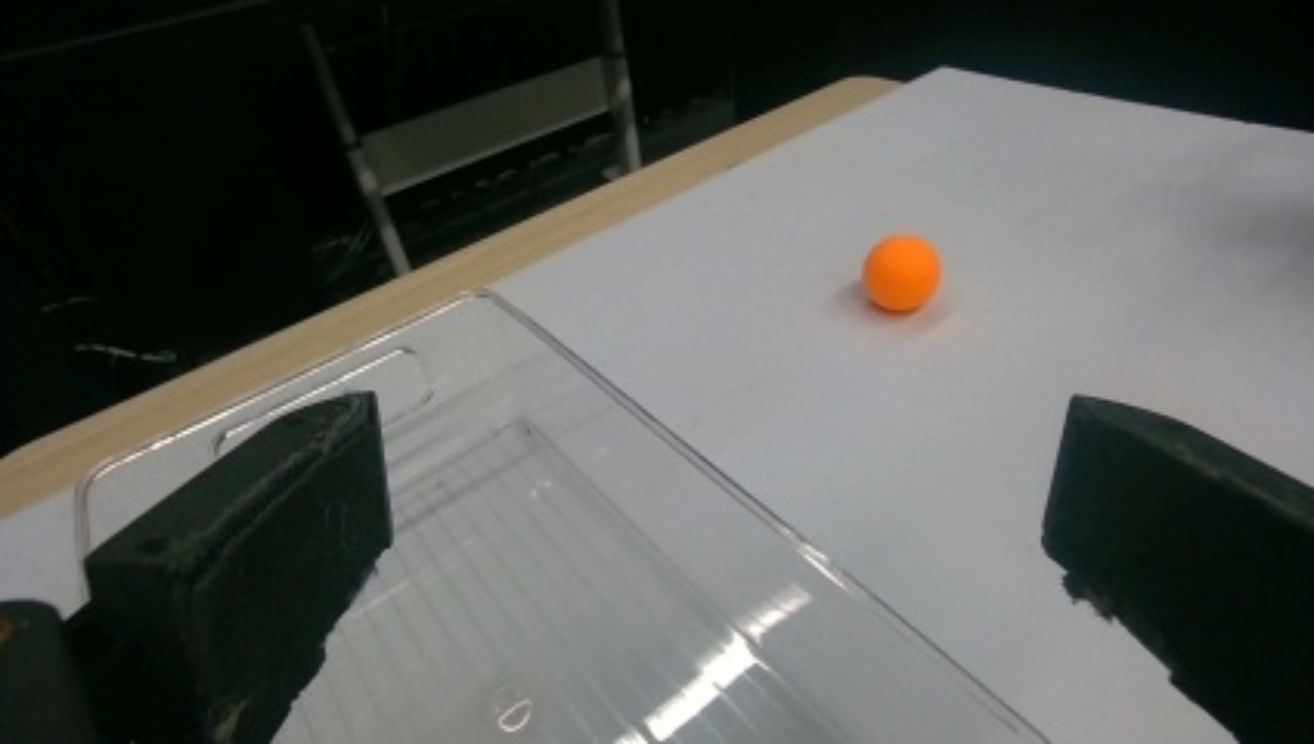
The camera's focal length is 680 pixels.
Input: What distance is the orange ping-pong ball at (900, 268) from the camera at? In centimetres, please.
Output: 35.0 centimetres
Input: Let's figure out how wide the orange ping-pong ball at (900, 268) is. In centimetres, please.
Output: 3.9 centimetres
